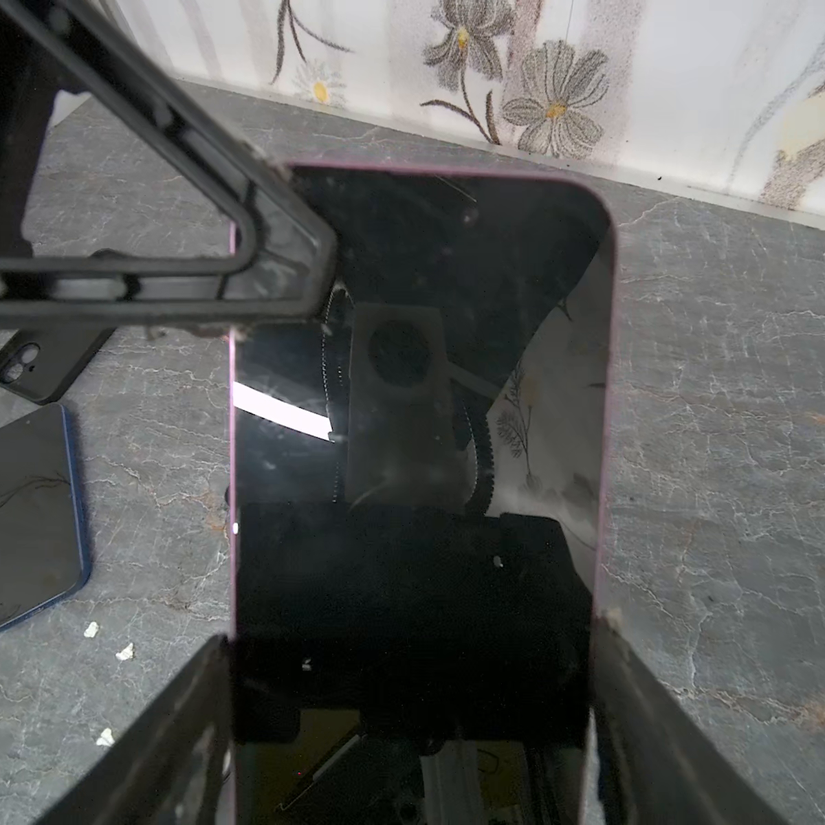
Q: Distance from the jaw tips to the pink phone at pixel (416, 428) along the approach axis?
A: It's 13 mm.
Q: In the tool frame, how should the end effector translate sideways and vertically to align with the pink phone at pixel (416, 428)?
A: Move 3 mm right and 43 mm up.
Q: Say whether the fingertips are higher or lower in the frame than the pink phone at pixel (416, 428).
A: In the frame, the fingertips appear lower than the pink phone at pixel (416, 428).
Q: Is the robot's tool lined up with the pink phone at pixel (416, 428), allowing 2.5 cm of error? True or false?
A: False
